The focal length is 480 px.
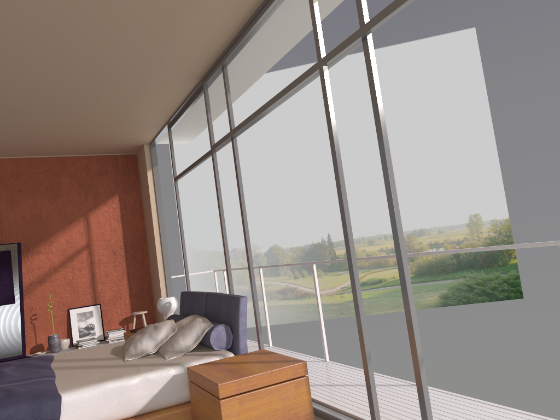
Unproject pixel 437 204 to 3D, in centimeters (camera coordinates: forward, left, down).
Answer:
(2269, -738, -27)

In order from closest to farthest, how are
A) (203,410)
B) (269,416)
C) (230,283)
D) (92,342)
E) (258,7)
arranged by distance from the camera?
(269,416), (203,410), (258,7), (230,283), (92,342)

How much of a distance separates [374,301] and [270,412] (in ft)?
69.2

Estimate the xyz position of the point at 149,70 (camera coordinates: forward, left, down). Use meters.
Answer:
(4.74, 1.28, -1.37)

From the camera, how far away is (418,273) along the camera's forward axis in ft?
74.5

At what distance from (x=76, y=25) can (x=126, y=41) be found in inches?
17.6

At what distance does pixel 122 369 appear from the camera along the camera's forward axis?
3384mm

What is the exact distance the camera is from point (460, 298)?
22.2 metres

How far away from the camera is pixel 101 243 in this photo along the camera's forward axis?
7572 millimetres

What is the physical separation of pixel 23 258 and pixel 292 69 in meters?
19.7

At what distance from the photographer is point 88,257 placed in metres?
7.46

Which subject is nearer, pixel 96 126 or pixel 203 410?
pixel 203 410

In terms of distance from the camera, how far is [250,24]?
4018 mm

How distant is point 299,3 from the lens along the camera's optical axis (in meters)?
3.86

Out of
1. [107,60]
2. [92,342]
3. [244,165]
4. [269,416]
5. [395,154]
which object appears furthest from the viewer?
[244,165]

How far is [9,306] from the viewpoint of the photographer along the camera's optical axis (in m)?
6.52

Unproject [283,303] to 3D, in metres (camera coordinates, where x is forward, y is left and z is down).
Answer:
(24.07, -0.15, 4.65)

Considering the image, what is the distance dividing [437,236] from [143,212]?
17573 millimetres

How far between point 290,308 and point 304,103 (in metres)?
10.2

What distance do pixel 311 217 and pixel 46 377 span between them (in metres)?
20.8

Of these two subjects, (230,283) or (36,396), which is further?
(230,283)

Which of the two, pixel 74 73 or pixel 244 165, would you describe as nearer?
pixel 74 73

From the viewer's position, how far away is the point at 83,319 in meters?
7.27
